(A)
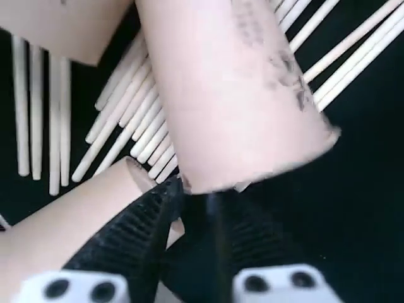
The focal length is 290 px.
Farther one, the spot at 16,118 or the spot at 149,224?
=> the spot at 16,118
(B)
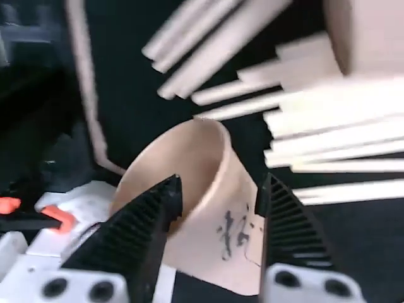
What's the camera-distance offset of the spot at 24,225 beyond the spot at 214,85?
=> about 0.026 m
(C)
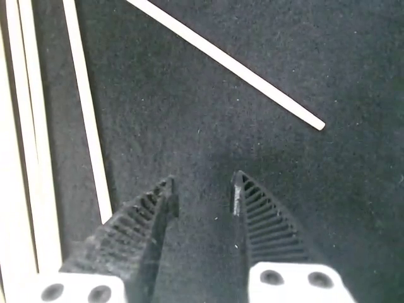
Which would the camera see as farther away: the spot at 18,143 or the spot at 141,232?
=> the spot at 18,143
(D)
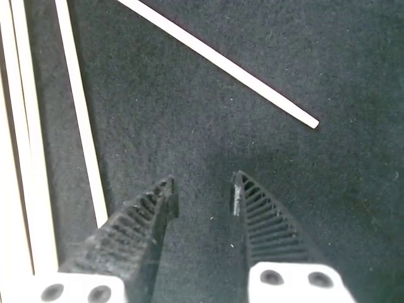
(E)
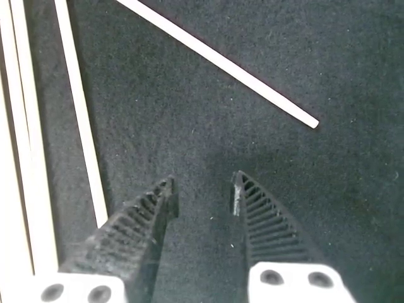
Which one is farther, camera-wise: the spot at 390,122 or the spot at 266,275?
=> the spot at 390,122
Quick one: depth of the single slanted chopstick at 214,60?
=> about 0.160 m
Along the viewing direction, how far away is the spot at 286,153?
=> about 0.159 m
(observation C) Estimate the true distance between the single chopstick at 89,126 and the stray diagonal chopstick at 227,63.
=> about 0.085 m
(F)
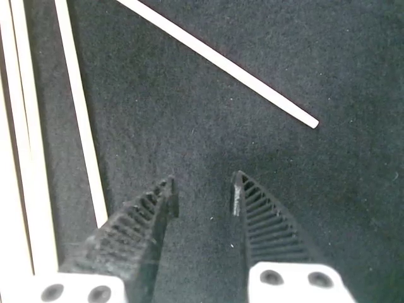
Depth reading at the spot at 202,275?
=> about 0.159 m
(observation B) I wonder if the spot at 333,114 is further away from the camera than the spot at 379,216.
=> nope
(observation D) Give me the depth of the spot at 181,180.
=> about 0.160 m
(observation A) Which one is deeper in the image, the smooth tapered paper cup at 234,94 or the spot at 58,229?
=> the spot at 58,229
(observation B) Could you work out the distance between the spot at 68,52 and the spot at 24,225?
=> about 0.114 m
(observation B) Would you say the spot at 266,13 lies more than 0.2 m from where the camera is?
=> nope
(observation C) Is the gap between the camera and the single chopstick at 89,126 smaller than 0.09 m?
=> nope
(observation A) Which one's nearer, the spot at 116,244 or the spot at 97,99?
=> the spot at 116,244
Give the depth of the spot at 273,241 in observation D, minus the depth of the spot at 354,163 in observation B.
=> -0.085 m
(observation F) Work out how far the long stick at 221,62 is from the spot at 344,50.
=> about 0.068 m
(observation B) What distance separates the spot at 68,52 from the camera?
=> about 0.157 m
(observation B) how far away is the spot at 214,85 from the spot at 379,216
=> about 0.150 m
